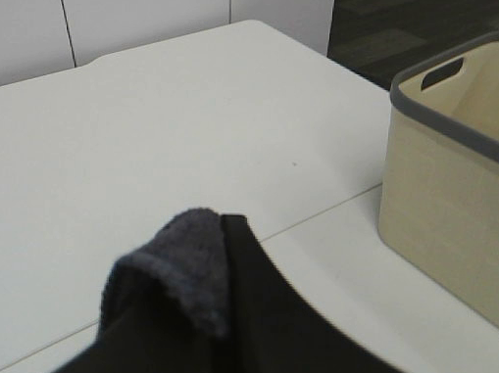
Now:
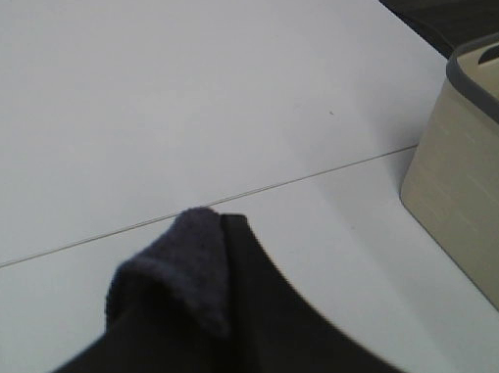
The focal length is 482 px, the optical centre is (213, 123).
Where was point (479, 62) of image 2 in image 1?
[422, 87]
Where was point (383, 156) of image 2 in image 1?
[355, 197]
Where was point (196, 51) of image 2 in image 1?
[150, 125]
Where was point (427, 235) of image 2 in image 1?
[415, 272]
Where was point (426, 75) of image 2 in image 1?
[381, 114]
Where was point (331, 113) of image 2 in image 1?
[295, 164]
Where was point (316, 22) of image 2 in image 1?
[265, 81]
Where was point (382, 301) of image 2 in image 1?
[382, 353]
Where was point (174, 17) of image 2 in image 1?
[125, 96]
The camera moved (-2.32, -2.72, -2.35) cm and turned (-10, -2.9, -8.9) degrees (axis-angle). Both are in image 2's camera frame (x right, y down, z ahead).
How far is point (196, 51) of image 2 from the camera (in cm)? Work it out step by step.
In image 1: (150, 125)
Lens distortion: small
Without the rotation = (150, 125) rotated by (10, 2.9, 8.9) degrees = (181, 33)
Disparity in y = 33 − 51 = -18 px
Pixels from centre = 33 − 123 = -90 px
Depth = (focal length × move down − pixels from centre × move ahead) / disparity = (482 × (-2.72) − (-90) × (-2.35)) / (-18) = (-1311.04 − 211.5) / (-18) = -1522.54 / (-18) = 84.6 cm
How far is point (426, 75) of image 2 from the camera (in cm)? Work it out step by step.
In image 1: (381, 114)
Lens distortion: small
Without the rotation = (381, 114) rotated by (10, 2.9, 8.9) degrees = (417, 57)
Disparity in y = 57 − 75 = -18 px
Pixels from centre = 57 − 123 = -66 px
Depth = (focal length × move down − pixels from centre × move ahead) / disparity = (482 × (-2.72) − (-66) × (-2.35)) / (-18) = (-1311.04 − 155.1) / (-18) = -1466.14 / (-18) = 81.5 cm
